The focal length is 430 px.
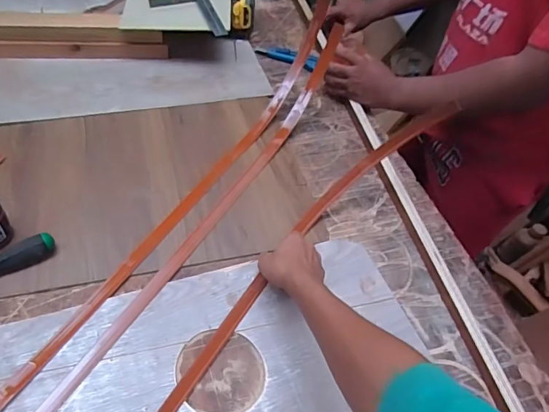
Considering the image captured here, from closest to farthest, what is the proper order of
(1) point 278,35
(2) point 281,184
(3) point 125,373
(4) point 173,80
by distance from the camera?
(3) point 125,373 → (2) point 281,184 → (4) point 173,80 → (1) point 278,35

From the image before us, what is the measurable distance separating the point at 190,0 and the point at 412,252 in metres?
0.68

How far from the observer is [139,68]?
0.88 meters

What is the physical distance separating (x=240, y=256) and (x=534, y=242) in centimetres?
140.6

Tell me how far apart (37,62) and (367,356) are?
813 millimetres

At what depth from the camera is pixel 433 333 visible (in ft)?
2.09

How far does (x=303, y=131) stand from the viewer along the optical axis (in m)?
0.87

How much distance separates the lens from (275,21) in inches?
43.18

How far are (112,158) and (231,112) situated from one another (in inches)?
9.79

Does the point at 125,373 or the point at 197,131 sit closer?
the point at 125,373

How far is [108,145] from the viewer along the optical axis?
744 millimetres

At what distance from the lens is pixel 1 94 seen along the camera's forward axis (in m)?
0.76

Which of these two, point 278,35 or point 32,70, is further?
point 278,35

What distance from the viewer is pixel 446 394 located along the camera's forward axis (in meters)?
0.30

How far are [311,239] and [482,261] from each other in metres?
1.29

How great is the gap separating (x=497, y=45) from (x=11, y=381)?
0.93 meters

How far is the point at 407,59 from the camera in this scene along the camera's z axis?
2.39 metres

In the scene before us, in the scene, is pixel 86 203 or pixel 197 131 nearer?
pixel 86 203

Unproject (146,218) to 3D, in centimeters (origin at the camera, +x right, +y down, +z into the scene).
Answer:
(-20.9, 2.0, 66.8)

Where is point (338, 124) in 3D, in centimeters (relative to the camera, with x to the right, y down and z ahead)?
(12.3, -15.9, 90.2)

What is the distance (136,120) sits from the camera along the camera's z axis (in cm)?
79.4

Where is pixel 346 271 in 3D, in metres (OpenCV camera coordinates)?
(0.108, 0.102, 0.666)

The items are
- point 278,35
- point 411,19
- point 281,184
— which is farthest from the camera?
point 411,19
